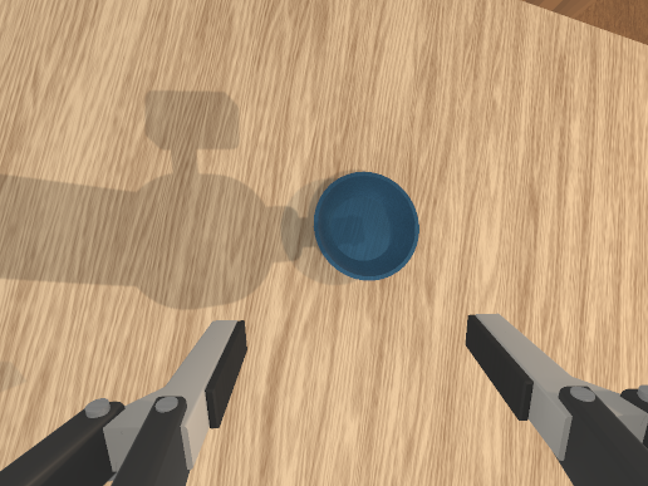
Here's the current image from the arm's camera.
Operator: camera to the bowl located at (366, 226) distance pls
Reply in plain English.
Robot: That's 273 millimeters.
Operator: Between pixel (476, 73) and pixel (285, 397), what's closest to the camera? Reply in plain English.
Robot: That's pixel (285, 397).
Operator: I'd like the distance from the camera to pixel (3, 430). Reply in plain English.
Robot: Approximately 213 millimeters.
